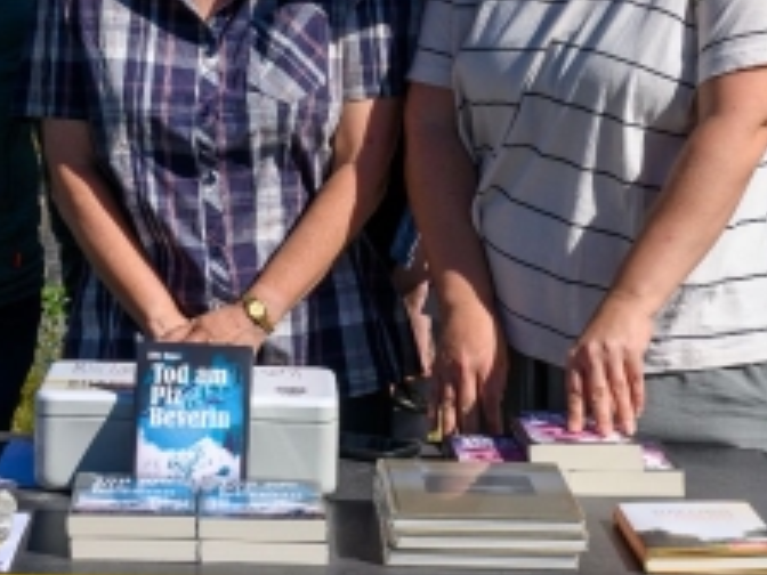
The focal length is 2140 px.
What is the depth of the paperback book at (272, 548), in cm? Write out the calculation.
Endpoints: (197, 548), (330, 548)
Real size: about 17.4 cm
Size in the image = 330 - 197 = 133 px
Distance from the camera = focal length * real size / size in the image = 2140 * 17.4 / 133 = 280.0 cm
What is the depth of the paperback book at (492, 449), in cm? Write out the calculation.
Endpoints: (448, 446), (523, 451)
Real size: about 11.1 cm
Size in the image = sqrt((523 - 448)^2 + (451 - 446)^2) = 75 px
Distance from the camera = focal length * real size / size in the image = 2140 * 11.1 / 75 = 316.7 cm
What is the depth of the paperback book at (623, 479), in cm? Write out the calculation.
Endpoints: (562, 470), (682, 470)
Real size: about 17.4 cm
Size in the image = 682 - 562 = 120 px
Distance from the camera = focal length * real size / size in the image = 2140 * 17.4 / 120 = 310.3 cm
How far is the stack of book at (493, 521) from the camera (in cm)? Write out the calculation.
Endpoints: (375, 513), (585, 518)
Real size: about 27.6 cm
Size in the image = sqrt((585 - 375)^2 + (518 - 513)^2) = 210 px
Distance from the camera = focal length * real size / size in the image = 2140 * 27.6 / 210 = 281.3 cm
